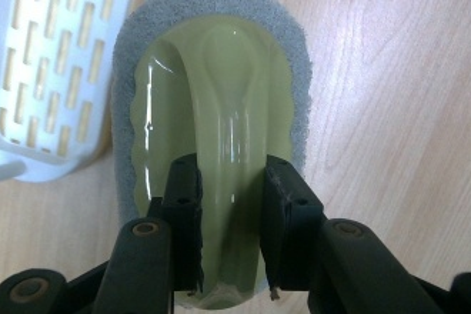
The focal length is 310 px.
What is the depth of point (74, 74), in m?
0.16
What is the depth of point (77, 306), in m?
0.06
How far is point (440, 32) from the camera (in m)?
0.16
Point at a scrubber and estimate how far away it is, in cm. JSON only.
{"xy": [213, 66], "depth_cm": 9.1}
